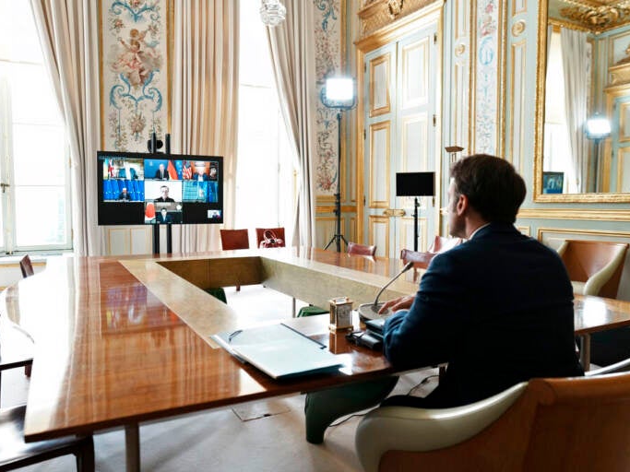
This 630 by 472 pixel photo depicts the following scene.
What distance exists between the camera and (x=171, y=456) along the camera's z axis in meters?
2.04

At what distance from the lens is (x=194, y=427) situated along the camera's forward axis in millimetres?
2313

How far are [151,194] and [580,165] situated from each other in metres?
3.65

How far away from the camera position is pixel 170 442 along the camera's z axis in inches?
85.1

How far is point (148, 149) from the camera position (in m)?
5.58

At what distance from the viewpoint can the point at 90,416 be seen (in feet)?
2.92

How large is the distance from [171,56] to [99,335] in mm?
5022

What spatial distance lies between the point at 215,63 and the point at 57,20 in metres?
1.69

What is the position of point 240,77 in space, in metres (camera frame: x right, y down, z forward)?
(-0.98, -2.06, 6.39)

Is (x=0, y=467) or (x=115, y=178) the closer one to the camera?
(x=0, y=467)

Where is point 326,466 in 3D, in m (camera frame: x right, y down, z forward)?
(0.04, 0.93, 1.98)

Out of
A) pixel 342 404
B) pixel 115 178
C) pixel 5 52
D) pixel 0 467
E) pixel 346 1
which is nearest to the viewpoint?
pixel 0 467

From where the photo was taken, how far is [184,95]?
5.71 m

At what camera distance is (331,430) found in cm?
228

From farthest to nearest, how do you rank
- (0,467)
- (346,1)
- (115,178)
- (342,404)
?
1. (346,1)
2. (115,178)
3. (342,404)
4. (0,467)

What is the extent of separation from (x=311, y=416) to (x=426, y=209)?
3.86 m

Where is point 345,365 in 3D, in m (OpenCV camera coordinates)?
(0.07, 0.32, 1.20)

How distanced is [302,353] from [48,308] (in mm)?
1125

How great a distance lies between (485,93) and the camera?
4829 mm

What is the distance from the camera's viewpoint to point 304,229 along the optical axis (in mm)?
6608

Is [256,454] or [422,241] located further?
[422,241]

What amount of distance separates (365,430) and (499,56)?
4.38 meters

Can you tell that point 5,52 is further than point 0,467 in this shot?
Yes
